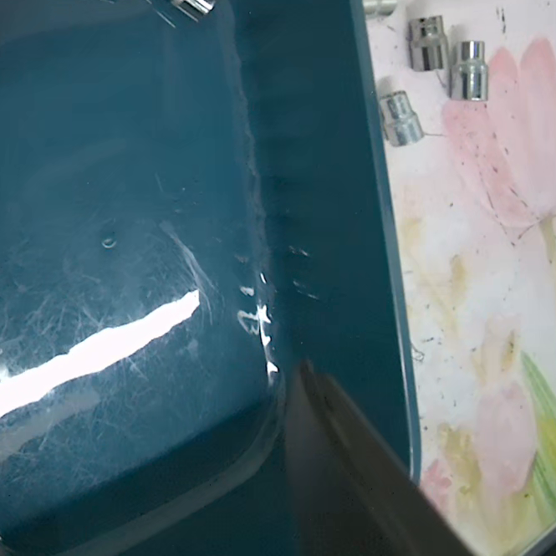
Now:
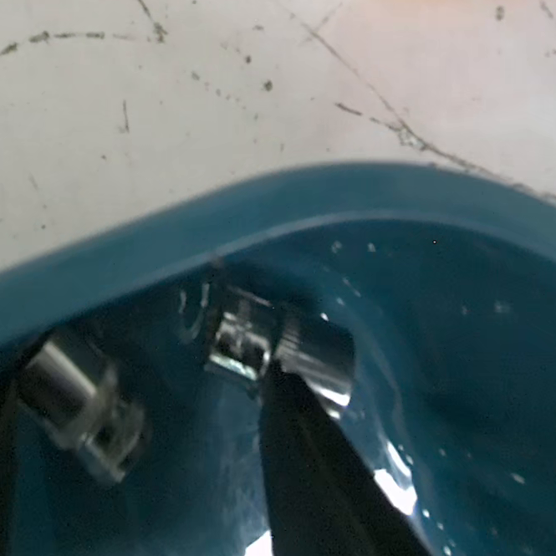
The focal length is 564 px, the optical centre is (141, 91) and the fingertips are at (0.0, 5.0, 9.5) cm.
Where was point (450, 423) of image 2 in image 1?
[252, 34]
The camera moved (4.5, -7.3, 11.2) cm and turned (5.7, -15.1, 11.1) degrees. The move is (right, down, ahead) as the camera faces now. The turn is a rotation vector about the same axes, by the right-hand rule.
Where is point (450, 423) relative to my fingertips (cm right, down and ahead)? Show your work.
Same point in image 1: (252, 34)
Lens distortion: small
Corrected for the turn = (252, 34) rotated by (-5.7, 15.1, -11.1) degrees = (407, 51)
Shift in y = 51 - 423 = -372 px
Pixels from centre = 51 - 91 = -40 px
Depth = (focal length * move down - pixels from centre * move ahead) / shift = (564 * (-7.3) - (-40) * 11.2) / (-372) = (-4117.2 - (-448)) / (-372) = -3669.2 / (-372) = 9.9 cm
Right of the camera: about 5.4 cm
Down from the camera: about 5.5 cm
From the fingertips = (right, down, depth) - fingertips = (5.4, 5.5, 9.9) - (0.0, 5.0, 9.5) = (5.4, 0.5, 0.4) cm
Would the fingertips close on that exact spot? no
